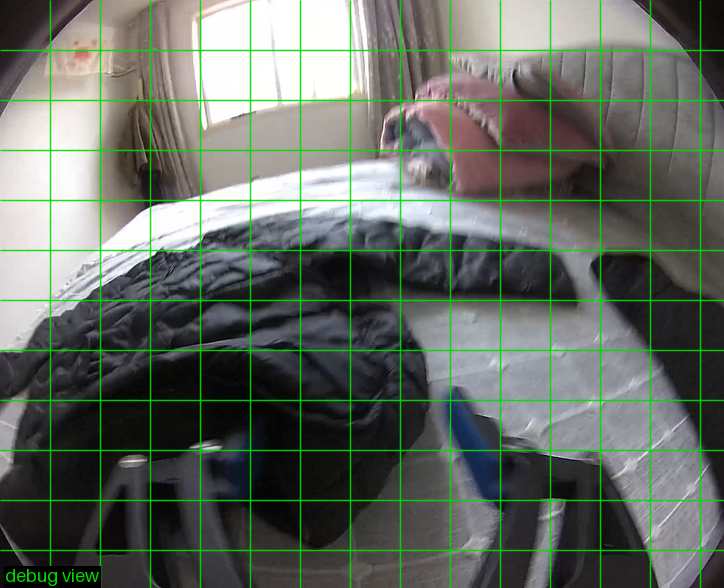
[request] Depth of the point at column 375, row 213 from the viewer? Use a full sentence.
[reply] In camera coordinates, the point at column 375, row 213 has a depth of 56.1 centimetres.
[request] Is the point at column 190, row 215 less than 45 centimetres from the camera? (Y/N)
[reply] N
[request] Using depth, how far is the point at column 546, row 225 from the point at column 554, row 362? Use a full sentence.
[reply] Between the point at column 546, row 225 and the point at column 554, row 362, the distance is 38.6 centimetres.
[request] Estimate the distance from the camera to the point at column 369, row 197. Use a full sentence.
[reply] The estimated depth of the point at column 369, row 197 from the camera is 66.0 centimetres.
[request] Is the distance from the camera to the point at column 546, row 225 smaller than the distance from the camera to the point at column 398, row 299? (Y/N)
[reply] N
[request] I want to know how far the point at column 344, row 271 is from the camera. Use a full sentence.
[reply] From where the picture was taken, the point at column 344, row 271 is about 30.8 centimetres away.
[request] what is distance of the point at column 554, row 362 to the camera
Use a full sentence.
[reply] The distance between the lens and the point at column 554, row 362 is 20.9 centimetres.
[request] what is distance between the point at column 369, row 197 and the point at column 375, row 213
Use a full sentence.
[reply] Going straight from the point at column 369, row 197 to the point at column 375, row 213 covers 12.7 centimetres.
